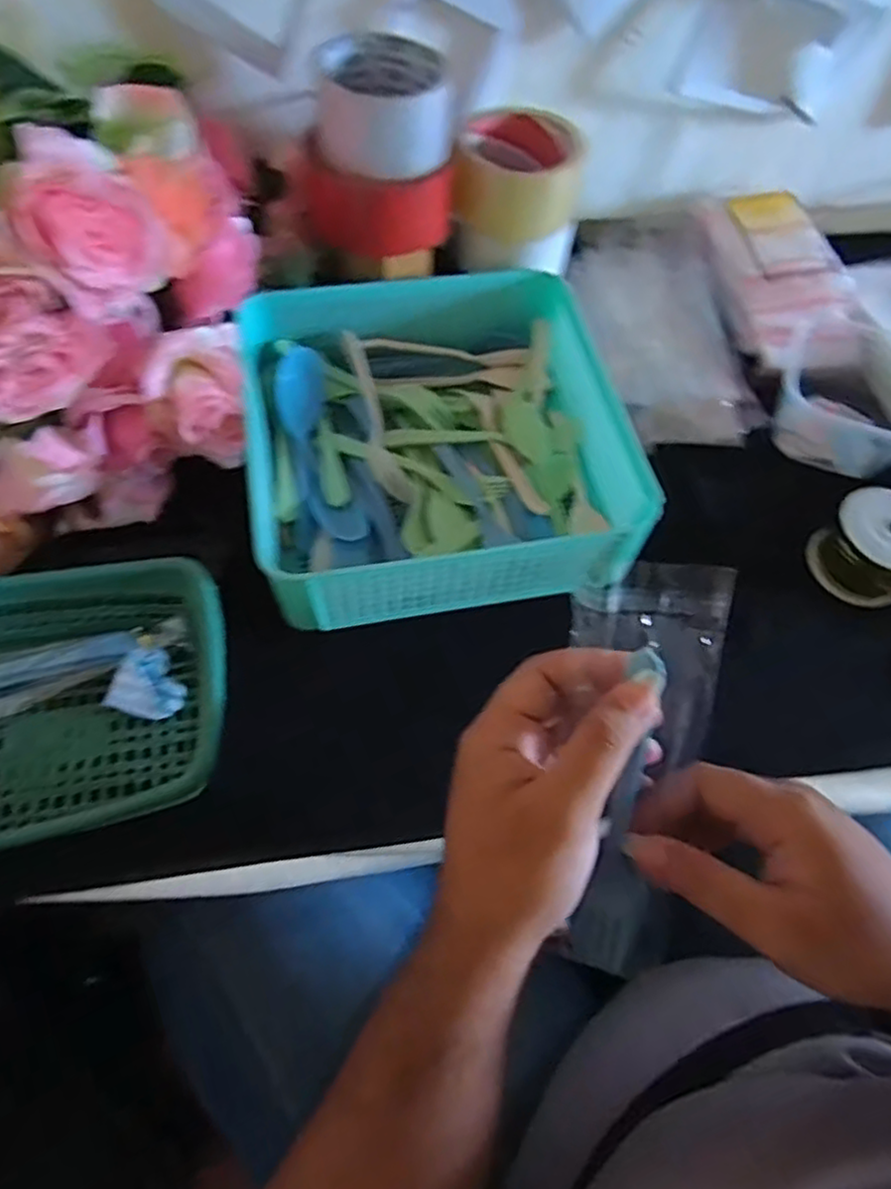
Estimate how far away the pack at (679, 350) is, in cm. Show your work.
Edge pixels: (619, 223), (712, 445)
Physical span ~ 20.9 cm
Apparent span = sqrt((712 - 619)**2 + (445 - 223)**2) = 241 px
Focal length ~ 700 px
Distance = focal length * physical span / apparent span = 700 * 20.9 / 241 = 60.7 cm
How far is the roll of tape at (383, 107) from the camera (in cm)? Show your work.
Edge pixels: (383, 32), (383, 182)
Physical span ~ 10.2 cm
Apparent span = 182 - 32 = 150 px
Distance = focal length * physical span / apparent span = 700 * 10.2 / 150 = 47.6 cm
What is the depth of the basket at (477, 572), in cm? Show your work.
Edge pixels: (248, 494), (664, 497)
Physical span ~ 29.6 cm
Apparent span = sqrt((664 - 248)**2 + (497 - 494)**2) = 416 px
Distance = focal length * physical span / apparent span = 700 * 29.6 / 416 = 49.8 cm
